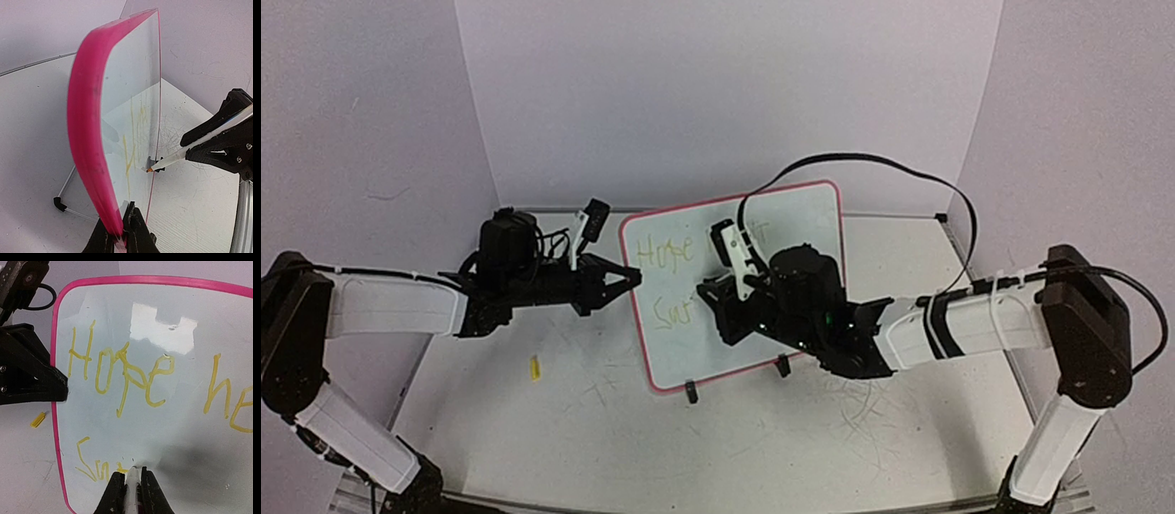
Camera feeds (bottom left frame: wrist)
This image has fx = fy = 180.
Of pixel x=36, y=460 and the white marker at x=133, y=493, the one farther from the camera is pixel x=36, y=460.
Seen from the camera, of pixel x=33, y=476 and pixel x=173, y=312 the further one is pixel x=33, y=476.
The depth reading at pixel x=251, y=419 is 9.7 centimeters.
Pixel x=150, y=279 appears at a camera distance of 10.2 centimeters.
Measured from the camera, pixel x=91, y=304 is 12.5 centimeters away.
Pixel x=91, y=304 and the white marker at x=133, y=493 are 12.5 centimeters apart.
